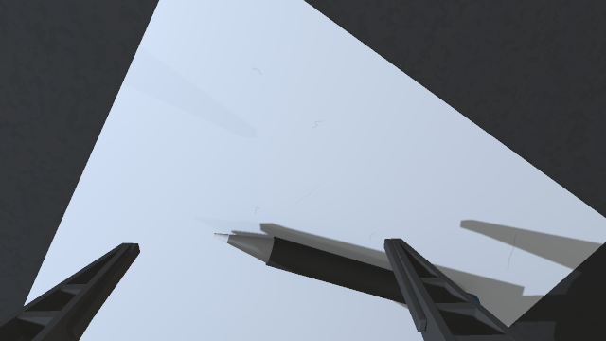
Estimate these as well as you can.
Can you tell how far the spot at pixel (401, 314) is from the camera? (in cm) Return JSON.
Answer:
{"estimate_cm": 19.7}
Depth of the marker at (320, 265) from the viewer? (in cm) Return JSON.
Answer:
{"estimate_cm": 16.7}
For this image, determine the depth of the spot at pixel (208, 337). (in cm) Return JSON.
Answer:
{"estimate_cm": 20.2}
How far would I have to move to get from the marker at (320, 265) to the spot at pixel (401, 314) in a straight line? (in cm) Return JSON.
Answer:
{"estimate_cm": 6.6}
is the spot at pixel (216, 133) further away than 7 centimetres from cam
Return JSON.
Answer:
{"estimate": true}
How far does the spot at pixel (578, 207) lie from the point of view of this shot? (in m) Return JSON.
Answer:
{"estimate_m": 0.172}
